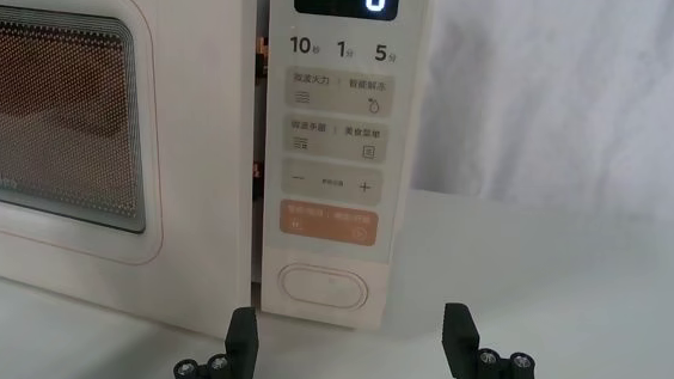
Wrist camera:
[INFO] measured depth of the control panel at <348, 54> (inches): 9.5
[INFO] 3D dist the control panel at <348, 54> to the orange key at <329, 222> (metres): 0.098
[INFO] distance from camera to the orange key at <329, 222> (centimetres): 27.7
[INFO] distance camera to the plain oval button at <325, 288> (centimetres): 29.5
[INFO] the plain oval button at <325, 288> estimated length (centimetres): 5.6
